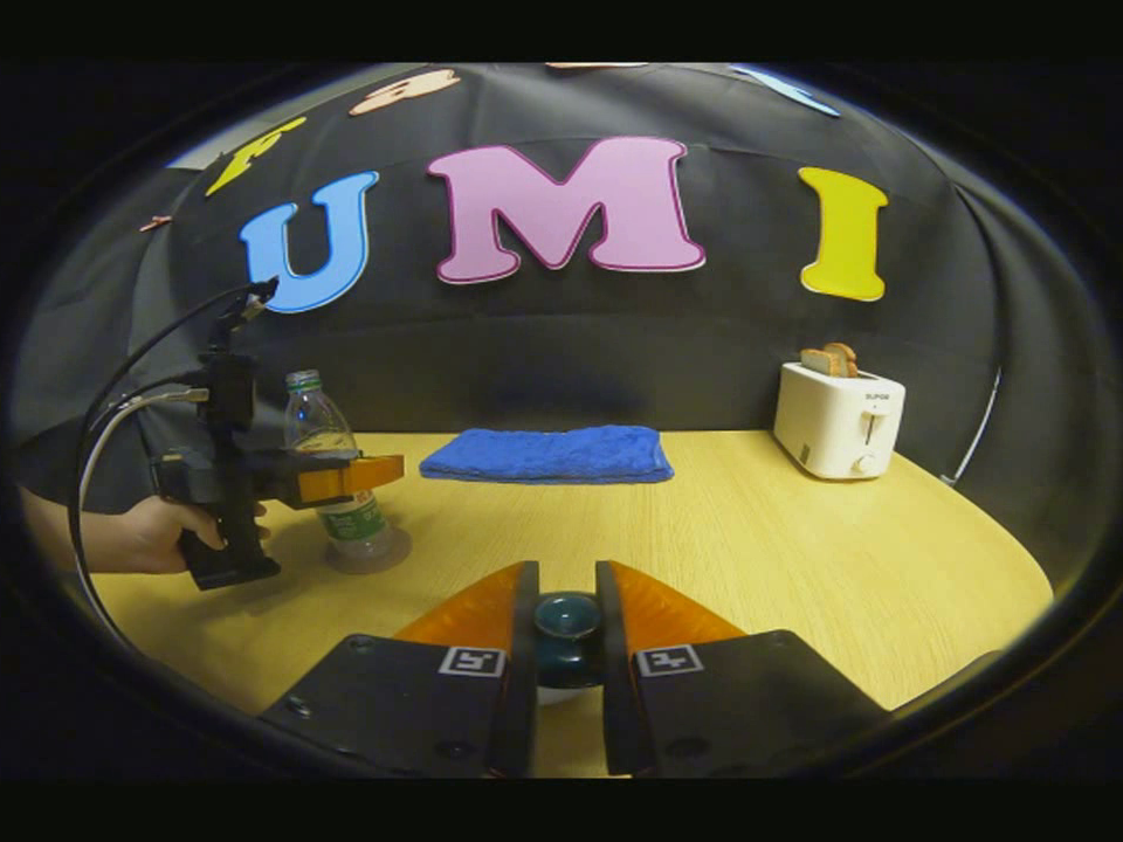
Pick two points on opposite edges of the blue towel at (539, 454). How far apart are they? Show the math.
Physical span ≈ 35.2 cm
Edge pixels: (433, 454), (663, 454)
Span in the image = 663 - 433 = 230 px
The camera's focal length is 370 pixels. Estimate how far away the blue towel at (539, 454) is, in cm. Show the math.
Distance = focal length × physical span / span in the image = 370 × 35.2 / 230 = 56.6 cm
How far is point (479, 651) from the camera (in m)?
0.070
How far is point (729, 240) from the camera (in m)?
0.453
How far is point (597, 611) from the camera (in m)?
0.108
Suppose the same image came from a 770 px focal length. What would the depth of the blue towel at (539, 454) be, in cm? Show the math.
Distance = focal length × physical span / span in the image = 770 × 35.2 / 230 = 117.8 cm
